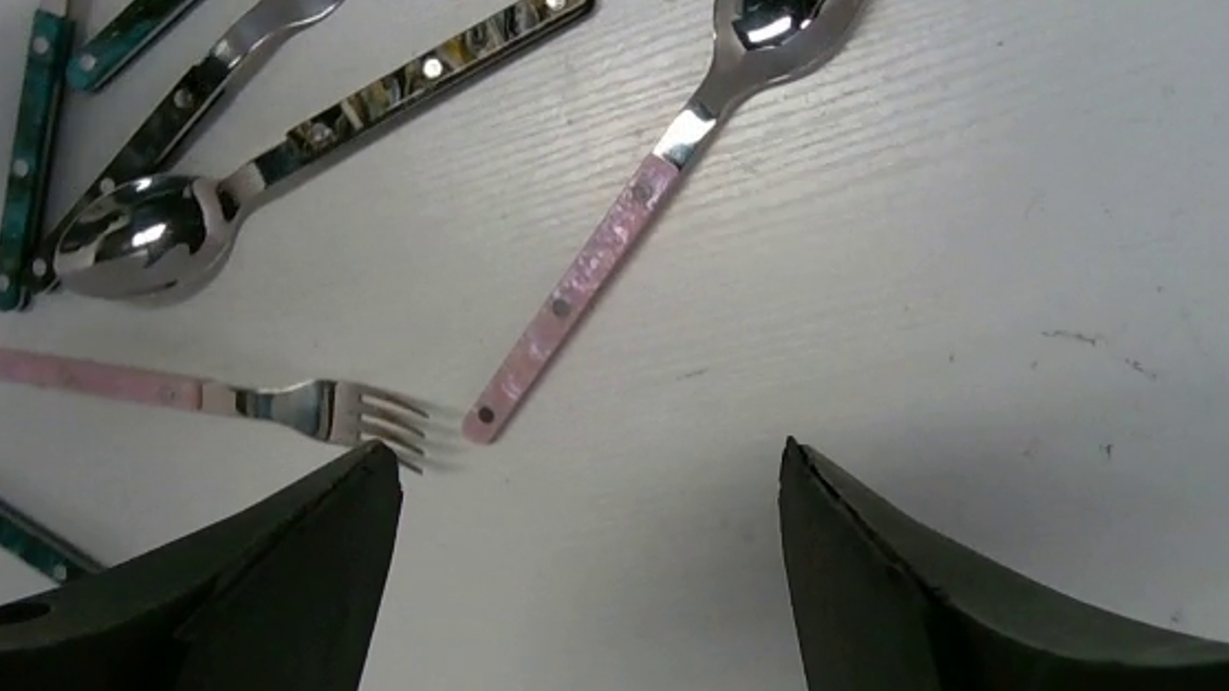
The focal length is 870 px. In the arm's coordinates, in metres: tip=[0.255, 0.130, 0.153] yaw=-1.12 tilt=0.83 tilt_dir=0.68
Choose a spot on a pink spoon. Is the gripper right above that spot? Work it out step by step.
Pink spoon: at (655, 185)
Spot straight below the gripper: (708, 386)
Gap right in the picture ≈ -0.016 m
Gap up in the picture ≈ 0.065 m
Picture right, in the arm's axes = (cos(yaw), sin(yaw)) = (cos(-1.12), sin(-1.12)) = (0.436, -0.900)
Picture up, in the arm's axes = (-sin(yaw), cos(yaw)) = (0.900, 0.436)
Move = gap right × picture right + gap up × picture up = -0.016 × (0.436, -0.900) + 0.065 × (0.900, 0.436) = (0.052, 0.043) m
Goal = tip + move = (0.255, 0.130) + (0.052, 0.043) = (0.307, 0.173) m
Length of the move = √(0.052² + 0.043²) = 0.067 m
Lined up (within 0.02 m)? 0.067 ≥ 0.02, so no
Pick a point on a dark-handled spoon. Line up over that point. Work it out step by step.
Dark-handled spoon: at (360, 115)
Spot straight below the gripper: (708, 386)
Gap right in the picture ≈ -0.118 m
Gap up in the picture ≈ 0.089 m
Picture right, in the arm's axes = (cos(yaw), sin(yaw)) = (cos(-1.12), sin(-1.12)) = (0.436, -0.900)
Picture up, in the arm's axes = (-sin(yaw), cos(yaw)) = (0.900, 0.436)
Move = gap right × picture right + gap up × picture up = -0.118 × (0.436, -0.900) + 0.089 × (0.900, 0.436) = (0.029, 0.145) m
Goal = tip + move = (0.255, 0.130) + (0.029, 0.145) = (0.284, 0.275) m
Length of the move = √(0.029² + 0.145²) = 0.148 m
Already lined up (within 0.02 m)? 0.148 ≥ 0.02, so no
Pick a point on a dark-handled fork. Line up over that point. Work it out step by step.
Dark-handled fork: at (252, 16)
Spot straight below the gripper: (708, 386)
Gap right in the picture ≈ -0.163 m
Gap up in the picture ≈ 0.127 m
Picture right, in the arm's axes = (cos(yaw), sin(yaw)) = (cos(-1.12), sin(-1.12)) = (0.436, -0.900)
Picture up, in the arm's axes = (-sin(yaw), cos(yaw)) = (0.900, 0.436)
Move = gap right × picture right + gap up × picture up = -0.163 × (0.436, -0.900) + 0.127 × (0.900, 0.436) = (0.043, 0.202) m
Goal = tip + move = (0.255, 0.130) + (0.043, 0.202) = (0.298, 0.332) m
Length of the move = √(0.043² + 0.202²) = 0.207 m
Already lined up (within 0.02 m)? 0.207 ≥ 0.02, so no
